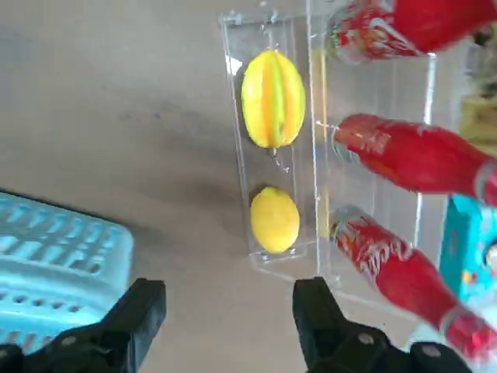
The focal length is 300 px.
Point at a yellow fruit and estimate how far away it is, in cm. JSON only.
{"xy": [273, 92], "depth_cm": 30.6}
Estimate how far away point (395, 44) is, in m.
0.199
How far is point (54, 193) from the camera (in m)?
0.356
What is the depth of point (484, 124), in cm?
22.3
